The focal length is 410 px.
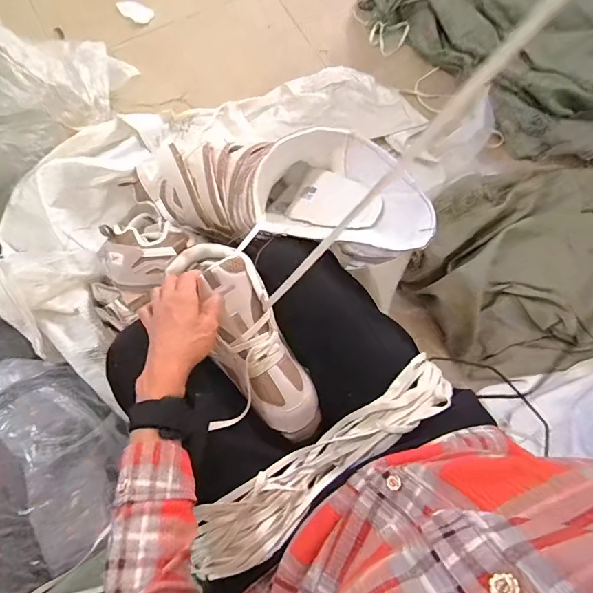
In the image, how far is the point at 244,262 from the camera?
18.34 inches

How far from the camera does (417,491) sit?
310mm

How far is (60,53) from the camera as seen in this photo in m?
0.95

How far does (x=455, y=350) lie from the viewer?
849mm

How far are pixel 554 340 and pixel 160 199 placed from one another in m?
0.79

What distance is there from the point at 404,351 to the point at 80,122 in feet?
2.92

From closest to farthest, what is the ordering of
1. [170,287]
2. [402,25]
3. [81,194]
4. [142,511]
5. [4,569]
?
[142,511]
[170,287]
[4,569]
[81,194]
[402,25]

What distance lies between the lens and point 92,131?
2.745 feet

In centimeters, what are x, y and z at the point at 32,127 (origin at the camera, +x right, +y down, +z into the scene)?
(-56.0, -35.6, 82.3)

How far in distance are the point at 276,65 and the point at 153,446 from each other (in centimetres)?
106.8

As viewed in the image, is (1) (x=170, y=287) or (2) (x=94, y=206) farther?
(2) (x=94, y=206)

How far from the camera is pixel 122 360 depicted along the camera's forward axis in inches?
19.41

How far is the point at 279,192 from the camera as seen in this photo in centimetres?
66.5

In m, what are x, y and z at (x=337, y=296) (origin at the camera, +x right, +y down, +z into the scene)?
(0.047, 0.001, 0.497)

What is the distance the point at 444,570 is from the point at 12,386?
2.338 ft

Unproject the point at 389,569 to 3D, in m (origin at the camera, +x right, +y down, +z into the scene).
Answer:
(0.048, 0.144, 0.214)

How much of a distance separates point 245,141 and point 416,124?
0.38m

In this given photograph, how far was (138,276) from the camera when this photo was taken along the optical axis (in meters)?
0.54

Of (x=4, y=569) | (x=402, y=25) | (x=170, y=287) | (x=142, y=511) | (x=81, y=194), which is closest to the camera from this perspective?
(x=142, y=511)

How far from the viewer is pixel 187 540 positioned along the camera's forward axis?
303 millimetres

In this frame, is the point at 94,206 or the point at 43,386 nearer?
the point at 43,386

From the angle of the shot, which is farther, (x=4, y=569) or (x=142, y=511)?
(x=4, y=569)

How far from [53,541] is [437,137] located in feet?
3.39
